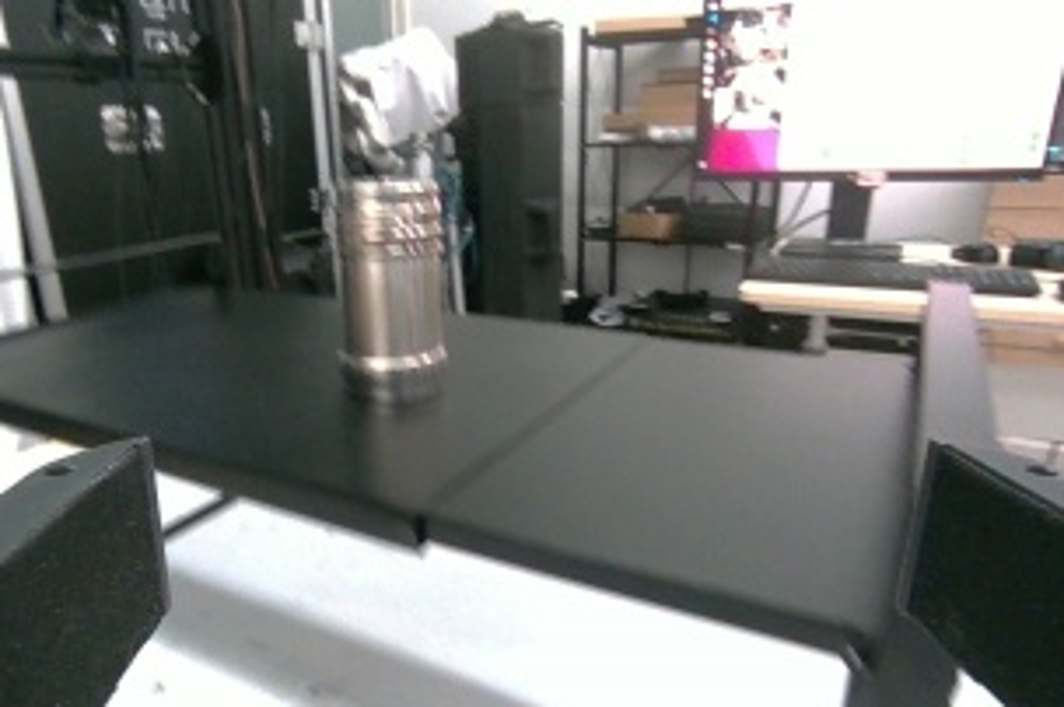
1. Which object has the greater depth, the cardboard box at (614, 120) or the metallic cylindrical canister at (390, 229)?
The cardboard box
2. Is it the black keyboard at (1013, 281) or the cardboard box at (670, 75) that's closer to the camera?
The black keyboard
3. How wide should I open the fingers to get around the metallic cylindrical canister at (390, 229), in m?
Around 0.035 m
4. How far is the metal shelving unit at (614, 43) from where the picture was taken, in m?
Around 2.829 m
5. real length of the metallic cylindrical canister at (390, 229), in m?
Around 0.080 m
